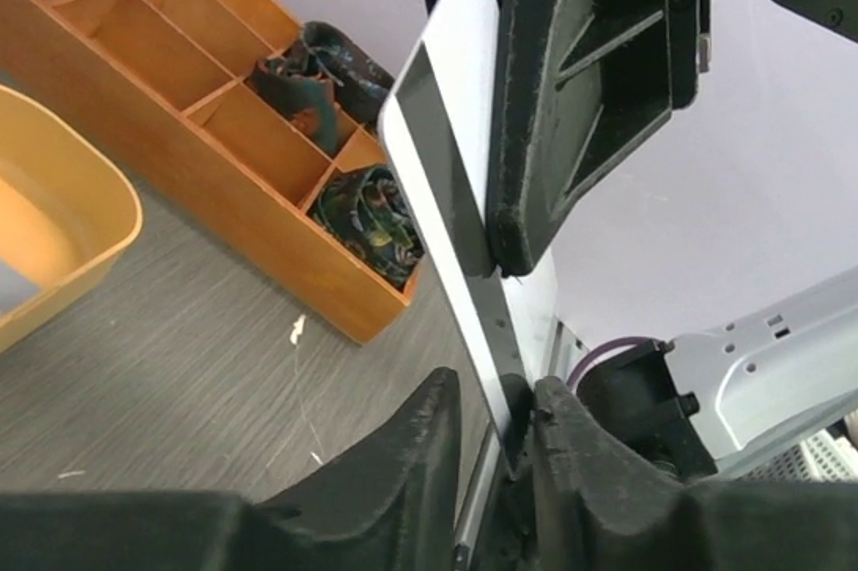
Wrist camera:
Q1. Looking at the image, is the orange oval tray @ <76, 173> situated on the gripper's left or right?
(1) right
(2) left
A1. 2

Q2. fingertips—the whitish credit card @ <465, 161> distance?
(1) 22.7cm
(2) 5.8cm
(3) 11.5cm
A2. 2

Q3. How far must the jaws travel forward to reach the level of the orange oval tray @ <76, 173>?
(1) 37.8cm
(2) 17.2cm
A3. 2

